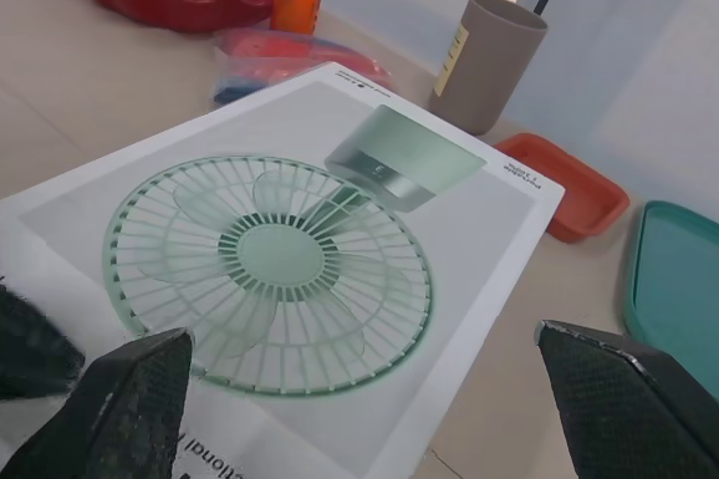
[INFO] the fan width, estimated (cm): 10.4
